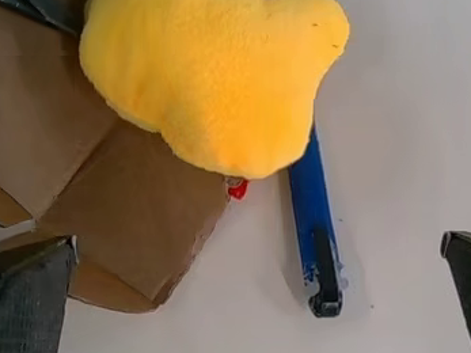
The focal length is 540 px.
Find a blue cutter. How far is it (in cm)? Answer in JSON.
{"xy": [312, 215], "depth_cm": 21.7}
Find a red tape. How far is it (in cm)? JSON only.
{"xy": [238, 189], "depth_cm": 21.9}
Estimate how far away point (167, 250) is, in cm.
18.8
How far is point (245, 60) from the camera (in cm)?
16.5
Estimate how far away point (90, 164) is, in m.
0.19
